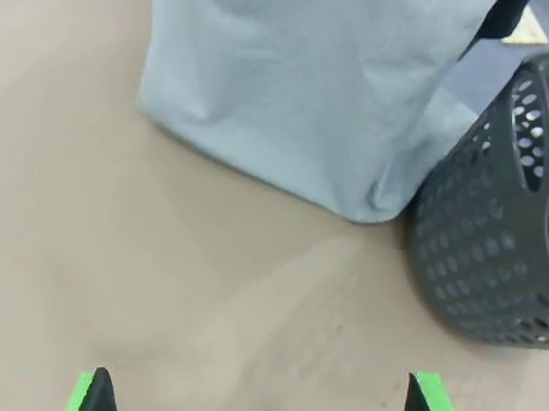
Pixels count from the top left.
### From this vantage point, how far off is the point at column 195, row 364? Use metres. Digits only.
0.411

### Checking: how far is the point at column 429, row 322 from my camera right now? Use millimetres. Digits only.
474

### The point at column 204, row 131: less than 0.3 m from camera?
no

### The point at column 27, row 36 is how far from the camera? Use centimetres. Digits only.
46.7

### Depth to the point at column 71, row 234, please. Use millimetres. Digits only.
419

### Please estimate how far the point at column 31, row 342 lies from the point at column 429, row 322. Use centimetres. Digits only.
36.3

